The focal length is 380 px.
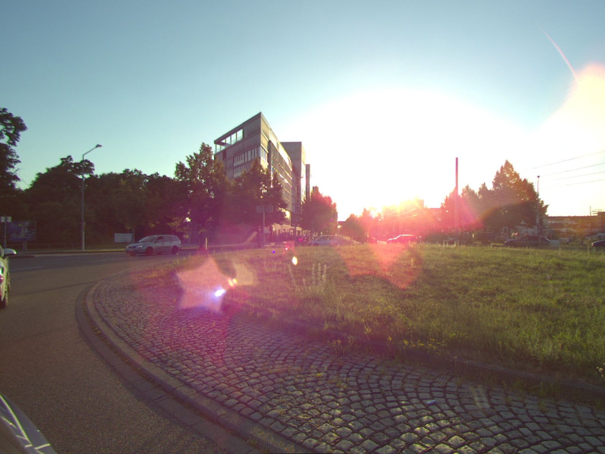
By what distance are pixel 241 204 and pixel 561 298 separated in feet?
159

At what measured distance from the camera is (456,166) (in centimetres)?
3631

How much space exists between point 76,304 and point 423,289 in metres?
7.17

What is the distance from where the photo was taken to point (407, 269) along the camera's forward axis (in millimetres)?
11004

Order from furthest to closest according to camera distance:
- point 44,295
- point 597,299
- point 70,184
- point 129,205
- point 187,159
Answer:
point 70,184 > point 187,159 > point 129,205 > point 44,295 > point 597,299

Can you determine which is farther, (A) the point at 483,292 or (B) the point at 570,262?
(B) the point at 570,262

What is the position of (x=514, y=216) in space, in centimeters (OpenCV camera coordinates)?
(3679, -183, 6464)

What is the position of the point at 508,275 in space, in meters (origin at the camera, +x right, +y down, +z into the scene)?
(5.45, 1.24, 9.85)

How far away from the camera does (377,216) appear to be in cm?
7963

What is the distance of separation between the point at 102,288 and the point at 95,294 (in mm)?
948

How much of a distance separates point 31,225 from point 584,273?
5788 centimetres

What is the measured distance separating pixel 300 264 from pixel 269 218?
126 feet

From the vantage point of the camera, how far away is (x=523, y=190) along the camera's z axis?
215 ft

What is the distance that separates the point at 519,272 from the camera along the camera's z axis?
10336mm

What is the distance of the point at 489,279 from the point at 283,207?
154 feet

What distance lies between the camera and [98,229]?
2504 inches

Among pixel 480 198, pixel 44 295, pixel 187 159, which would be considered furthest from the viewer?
pixel 480 198

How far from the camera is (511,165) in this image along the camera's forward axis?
67.7m

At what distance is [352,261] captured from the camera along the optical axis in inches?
549

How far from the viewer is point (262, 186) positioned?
53870 millimetres

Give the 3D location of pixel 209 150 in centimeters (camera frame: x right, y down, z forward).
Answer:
(-1226, -983, 5028)

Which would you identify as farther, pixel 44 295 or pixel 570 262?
pixel 570 262

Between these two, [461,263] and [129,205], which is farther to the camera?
[129,205]
